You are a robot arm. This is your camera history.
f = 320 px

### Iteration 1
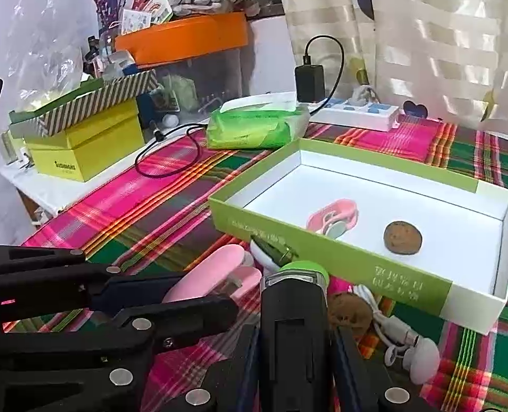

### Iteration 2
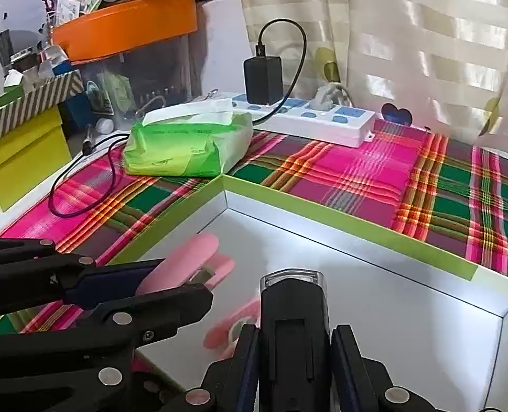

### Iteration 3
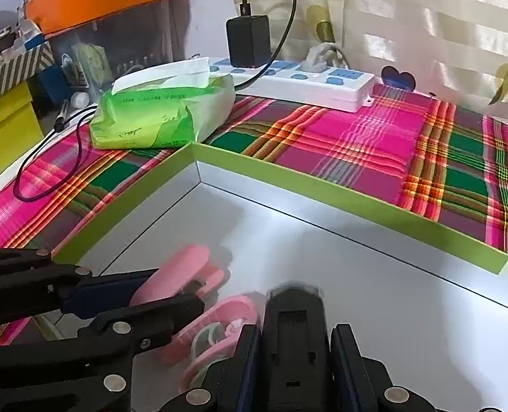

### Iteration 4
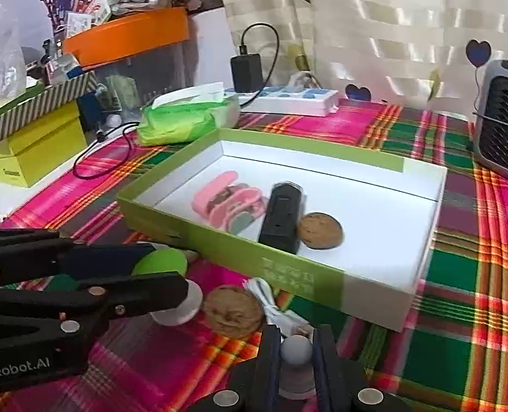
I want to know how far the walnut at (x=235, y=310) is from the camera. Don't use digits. Sixteen centimetres.
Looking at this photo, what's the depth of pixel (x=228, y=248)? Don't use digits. Twenty centimetres.
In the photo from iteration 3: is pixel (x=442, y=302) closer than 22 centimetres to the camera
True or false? True.
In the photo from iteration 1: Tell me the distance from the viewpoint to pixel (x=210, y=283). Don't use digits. Fourteen centimetres.
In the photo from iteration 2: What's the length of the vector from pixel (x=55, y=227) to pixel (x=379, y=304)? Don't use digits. Thirty-two centimetres.
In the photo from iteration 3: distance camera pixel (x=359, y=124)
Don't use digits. Twenty-nine centimetres.
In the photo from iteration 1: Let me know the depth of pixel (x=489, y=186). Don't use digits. Twenty-four centimetres.
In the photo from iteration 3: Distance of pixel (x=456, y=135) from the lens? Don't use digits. Twenty-eight centimetres.
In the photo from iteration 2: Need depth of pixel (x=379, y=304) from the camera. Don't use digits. Nineteen centimetres.
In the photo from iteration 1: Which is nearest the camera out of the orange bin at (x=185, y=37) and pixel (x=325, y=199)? Pixel (x=325, y=199).
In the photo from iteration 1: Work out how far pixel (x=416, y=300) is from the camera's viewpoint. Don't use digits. Eighteen centimetres.
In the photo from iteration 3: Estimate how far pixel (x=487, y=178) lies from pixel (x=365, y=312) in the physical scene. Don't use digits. Eighteen centimetres.
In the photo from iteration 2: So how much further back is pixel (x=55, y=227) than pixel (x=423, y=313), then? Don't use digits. Thirteen centimetres.
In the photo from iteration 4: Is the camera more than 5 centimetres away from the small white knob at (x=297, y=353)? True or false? True.
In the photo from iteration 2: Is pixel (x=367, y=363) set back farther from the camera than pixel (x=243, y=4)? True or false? False.
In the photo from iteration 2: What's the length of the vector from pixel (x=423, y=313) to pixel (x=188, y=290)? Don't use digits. Fifteen centimetres.
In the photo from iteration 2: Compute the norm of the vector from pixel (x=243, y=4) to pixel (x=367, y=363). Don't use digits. Fifty-two centimetres.
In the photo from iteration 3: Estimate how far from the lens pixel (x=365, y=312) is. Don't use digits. Fourteen centimetres.
